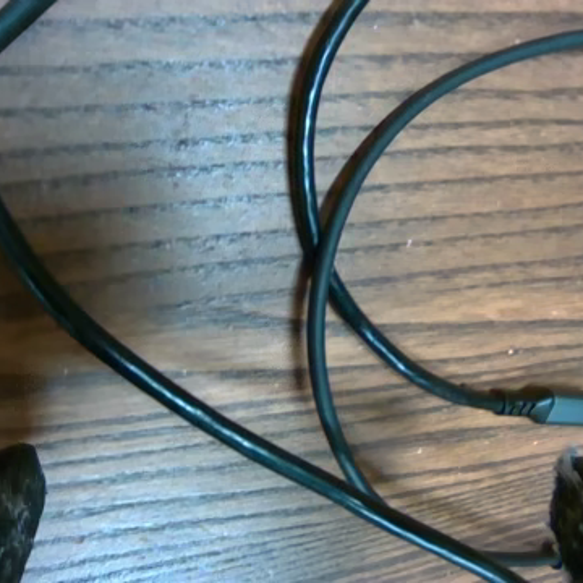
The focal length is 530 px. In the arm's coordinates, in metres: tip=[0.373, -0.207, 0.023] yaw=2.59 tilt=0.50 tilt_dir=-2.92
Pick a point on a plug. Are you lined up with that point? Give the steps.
Plug: pixel (553, 405)
Spot straight below the gripper: (270, 443)
Gap right in the picture: about 0.084 m
Gap up in the picture: about -0.002 m
Picture right, in the arm's axes = (cos(yaw), sin(yaw)) = (cos(2.59), sin(2.59)) = (-0.852, 0.524)
Picture up, in the arm's axes = (-sin(yaw), cos(yaw)) = (-0.524, -0.852)
Move = gap right * picture right + gap up * picture up = 0.084 * (-0.852, 0.524) + (-0.002) * (-0.524, -0.852) = (-0.071, 0.046) m
Goal = tip + move = (0.373, -0.207) + (-0.071, 0.046) = (0.302, -0.161) m
Distance to move = sqrt((-0.071)^2 + 0.046^2) = 0.085 m
Lined up (within 0.02 m)? 0.085 >= 0.02, so no
